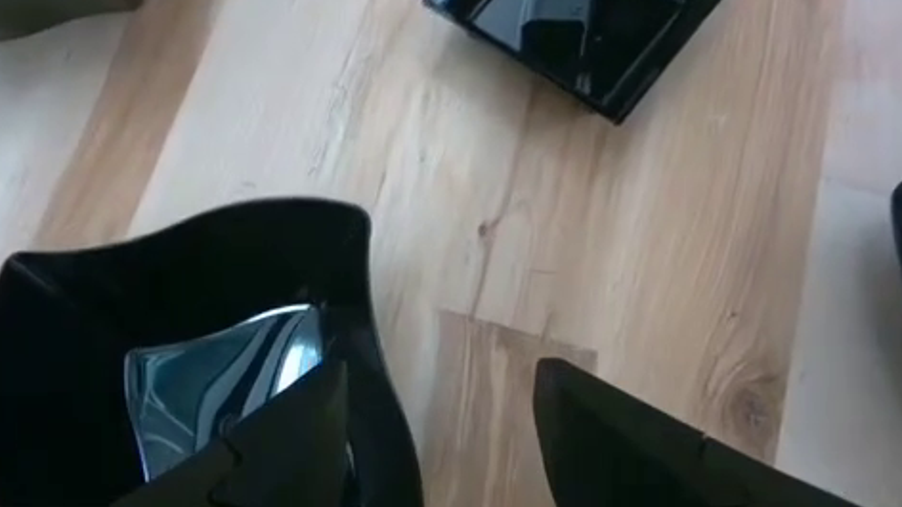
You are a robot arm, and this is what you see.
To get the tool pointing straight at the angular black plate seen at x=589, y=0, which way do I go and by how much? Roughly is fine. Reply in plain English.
45 millimetres to the right and 70 millimetres up, then it's aligned.

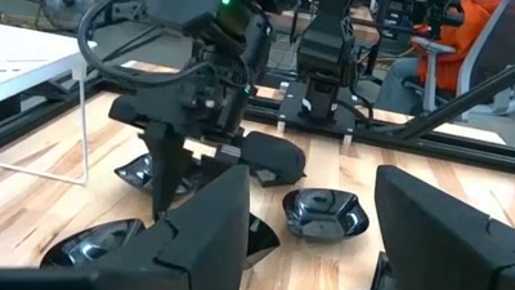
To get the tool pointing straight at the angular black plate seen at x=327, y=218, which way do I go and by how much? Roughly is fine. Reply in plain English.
40 millimetres to the right and 185 millimetres down, then it's aligned.

